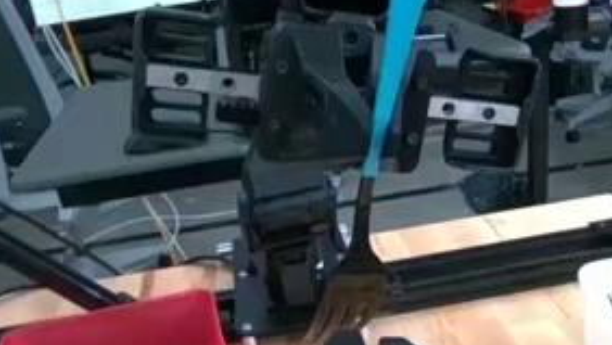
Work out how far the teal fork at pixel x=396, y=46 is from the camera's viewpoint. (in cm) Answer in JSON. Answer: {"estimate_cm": 23.0}
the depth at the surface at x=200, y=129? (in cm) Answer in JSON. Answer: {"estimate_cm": 33.1}
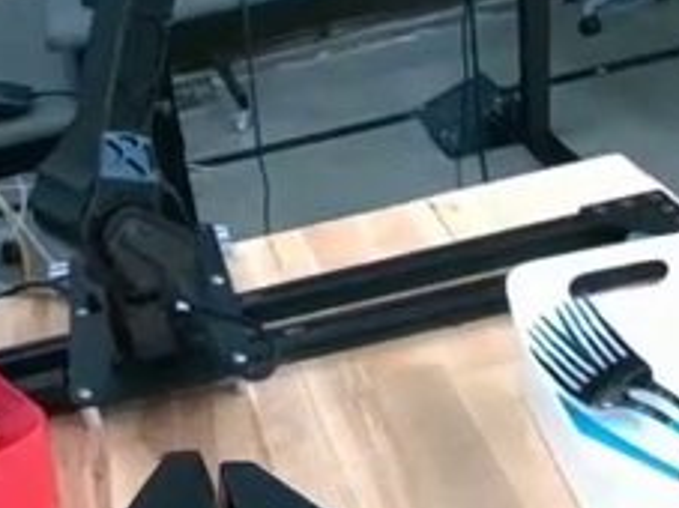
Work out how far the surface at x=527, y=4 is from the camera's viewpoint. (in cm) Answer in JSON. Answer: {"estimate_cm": 271.1}
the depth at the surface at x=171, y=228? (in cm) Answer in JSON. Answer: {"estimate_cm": 60.9}
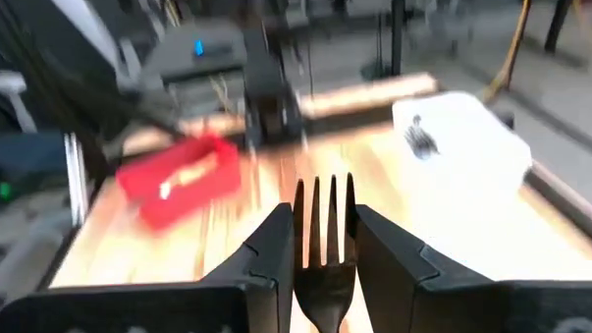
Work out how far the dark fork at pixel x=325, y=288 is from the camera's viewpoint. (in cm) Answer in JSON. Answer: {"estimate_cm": 9.8}
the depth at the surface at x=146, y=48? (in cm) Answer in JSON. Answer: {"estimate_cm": 201.3}
